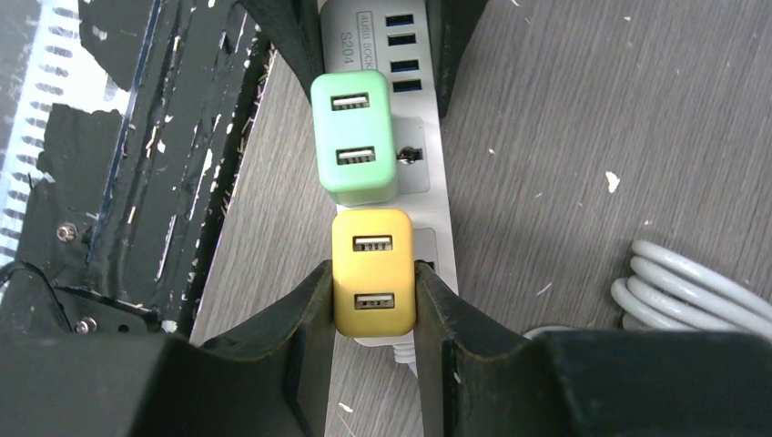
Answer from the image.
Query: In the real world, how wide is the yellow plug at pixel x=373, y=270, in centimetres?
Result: 2.6 centimetres wide.
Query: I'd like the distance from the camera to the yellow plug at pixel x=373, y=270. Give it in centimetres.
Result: Depth: 12.4 centimetres.
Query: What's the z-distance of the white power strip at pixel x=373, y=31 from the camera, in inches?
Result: It's about 6.8 inches away.
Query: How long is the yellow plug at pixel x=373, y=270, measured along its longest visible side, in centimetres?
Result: Estimated 4.0 centimetres.
